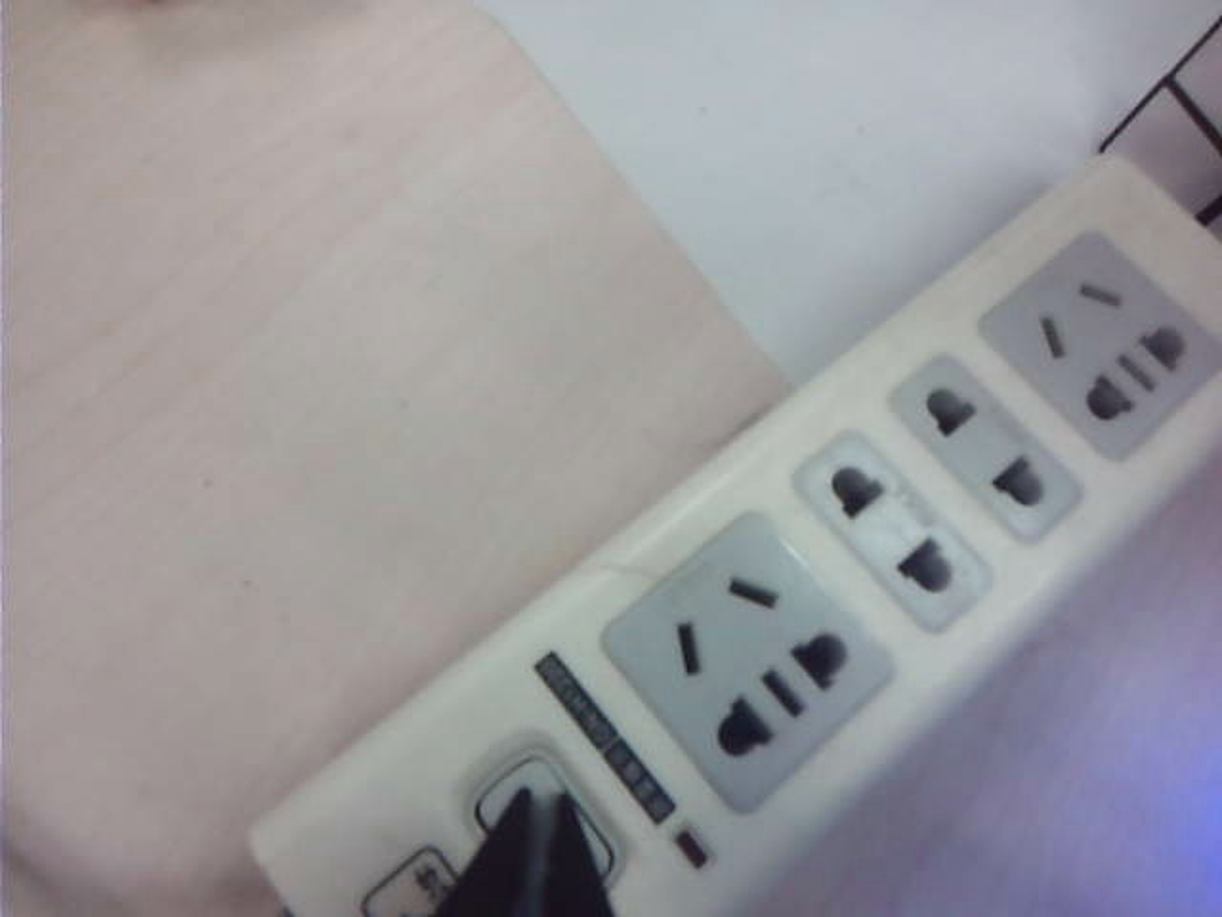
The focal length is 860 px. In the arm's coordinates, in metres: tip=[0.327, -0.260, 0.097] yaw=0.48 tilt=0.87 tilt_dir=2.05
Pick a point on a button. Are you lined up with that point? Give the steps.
Button: pixel (531, 774)
Going straight down, the gripper lands at: (574, 803)
Gap right in the image ≈ -0.005 m
Gap up in the image ≈ 0.004 m
Image right, in the arm's axes = (cos(yaw), sin(yaw)) = (cos(0.48), sin(0.48)) = (0.887, 0.462)
Image up, in the arm's axes = (-sin(yaw), cos(yaw)) = (-0.462, 0.887)
Move = gap right · image right + gap up · image up = -0.005 · (0.887, 0.462) + 0.004 · (-0.462, 0.887) = (-0.006, 0.001) m
New position = tip + move = (0.327, -0.260) + (-0.006, 0.001) = (0.321, -0.259) m
Length of the move = √((-0.006)² + 0.001²) = 0.006 m
Lined up (within 0.02 m)? 0.006 < 0.02, so yes
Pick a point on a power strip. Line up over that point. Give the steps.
Power strip: pixel (732, 669)
Going straight down, the gripper lands at: (574, 803)
Gap right in the image ≈ 0.025 m
Gap up in the image ≈ 0.020 m
Image right, in the arm's axes = (cos(yaw), sin(yaw)) = (cos(0.48), sin(0.48)) = (0.887, 0.462)
Image up, in the arm's axes = (-sin(yaw), cos(yaw)) = (-0.462, 0.887)
Move = gap right · image right + gap up · image up = 0.025 · (0.887, 0.462) + 0.020 · (-0.462, 0.887) = (0.013, 0.029) m
New position = tip + move = (0.327, -0.260) + (0.013, 0.029) = (0.340, -0.231) m
Length of the move = √(0.013² + 0.029²) = 0.032 m
Lined up before moving (within 0.02 m)? 0.032 ≥ 0.02, so no
